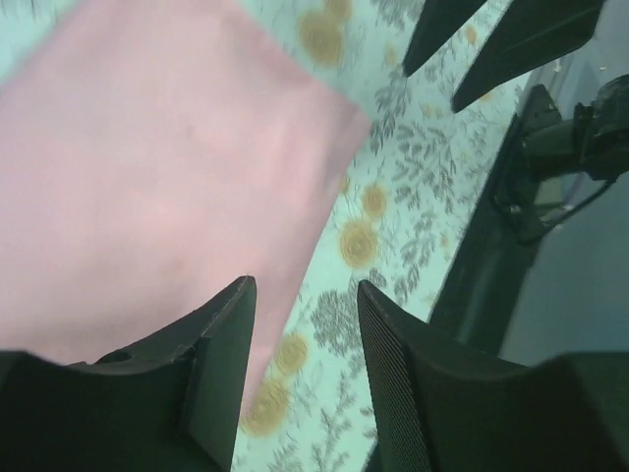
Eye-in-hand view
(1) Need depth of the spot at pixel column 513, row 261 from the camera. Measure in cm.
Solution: 44.7 cm
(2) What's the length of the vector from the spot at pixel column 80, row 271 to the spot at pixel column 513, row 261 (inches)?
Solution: 17.2 in
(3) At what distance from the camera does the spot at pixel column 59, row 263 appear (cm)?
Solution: 20.6 cm
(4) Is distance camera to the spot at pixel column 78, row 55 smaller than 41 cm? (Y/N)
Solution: Y
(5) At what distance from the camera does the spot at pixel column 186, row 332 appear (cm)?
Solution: 8.9 cm
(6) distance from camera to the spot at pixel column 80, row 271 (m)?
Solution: 0.211 m
